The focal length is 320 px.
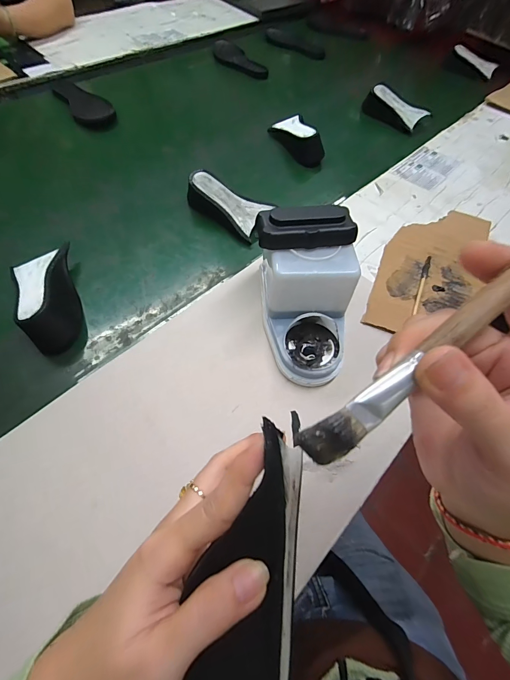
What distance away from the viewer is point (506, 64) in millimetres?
903

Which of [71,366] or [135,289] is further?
[135,289]

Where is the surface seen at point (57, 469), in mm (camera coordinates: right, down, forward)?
(-195, 128, 315)

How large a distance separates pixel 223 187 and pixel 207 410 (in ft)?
1.239

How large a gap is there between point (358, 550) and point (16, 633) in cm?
40.8

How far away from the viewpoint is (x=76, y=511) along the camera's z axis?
0.990ft

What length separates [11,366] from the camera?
1.301ft

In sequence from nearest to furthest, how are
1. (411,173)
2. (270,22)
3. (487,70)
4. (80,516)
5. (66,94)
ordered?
1. (80,516)
2. (411,173)
3. (66,94)
4. (487,70)
5. (270,22)

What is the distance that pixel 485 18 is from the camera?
2.920 feet

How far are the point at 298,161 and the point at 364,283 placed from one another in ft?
1.184

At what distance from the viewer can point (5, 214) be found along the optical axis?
1.790ft

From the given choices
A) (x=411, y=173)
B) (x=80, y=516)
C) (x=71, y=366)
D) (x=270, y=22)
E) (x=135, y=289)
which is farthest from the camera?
(x=270, y=22)

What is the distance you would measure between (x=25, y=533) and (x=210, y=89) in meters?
0.976

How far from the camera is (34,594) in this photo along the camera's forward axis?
0.886 ft

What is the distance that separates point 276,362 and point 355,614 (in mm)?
283

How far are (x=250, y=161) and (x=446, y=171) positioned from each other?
15.53 inches

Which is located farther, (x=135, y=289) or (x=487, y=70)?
(x=487, y=70)

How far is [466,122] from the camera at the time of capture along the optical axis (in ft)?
2.471

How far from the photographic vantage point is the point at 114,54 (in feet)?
2.814

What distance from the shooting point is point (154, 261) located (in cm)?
49.6

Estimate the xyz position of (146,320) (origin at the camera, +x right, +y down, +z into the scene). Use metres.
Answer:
(-0.149, -0.027, 0.440)

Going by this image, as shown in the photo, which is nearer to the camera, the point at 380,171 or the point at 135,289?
the point at 135,289

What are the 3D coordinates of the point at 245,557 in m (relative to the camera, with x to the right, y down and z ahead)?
(-0.005, 0.105, 0.155)
